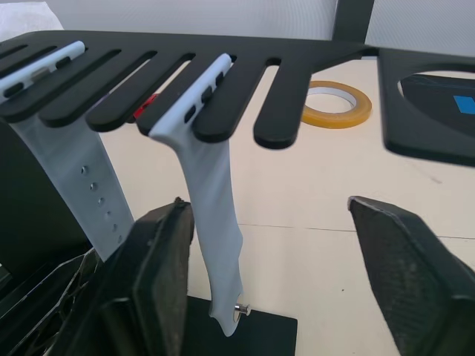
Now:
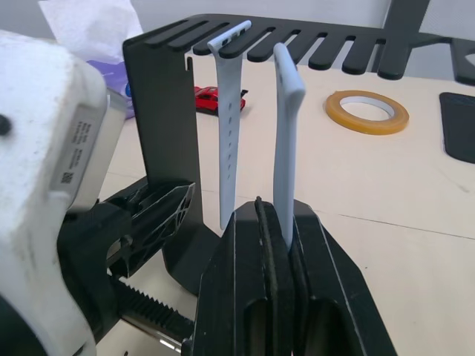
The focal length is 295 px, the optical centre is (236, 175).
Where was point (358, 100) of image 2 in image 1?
[319, 91]
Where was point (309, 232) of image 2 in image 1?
on the gripper
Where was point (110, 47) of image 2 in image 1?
hidden
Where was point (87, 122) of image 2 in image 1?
out of view
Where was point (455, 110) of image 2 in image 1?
[417, 93]
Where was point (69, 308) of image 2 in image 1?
out of view
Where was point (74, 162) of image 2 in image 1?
out of view
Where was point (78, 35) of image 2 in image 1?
out of view
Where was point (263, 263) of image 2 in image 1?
on the gripper
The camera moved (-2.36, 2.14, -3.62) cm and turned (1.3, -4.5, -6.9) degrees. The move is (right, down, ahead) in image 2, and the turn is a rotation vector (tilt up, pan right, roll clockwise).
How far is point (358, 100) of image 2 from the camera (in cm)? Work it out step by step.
Match in image 1: (319, 91)
Lens distortion: small
Corrected for the turn = (319, 91) rotated by (-1.3, 4.5, 6.9) degrees = (353, 108)
Parallax in y = 108 - 100 = 8 px, too small to triangulate
Depth: about 44.9 cm
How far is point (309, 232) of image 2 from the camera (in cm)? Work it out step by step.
Match in image 1: it moves with the camera, so can't triangulate
Depth: about 6.9 cm
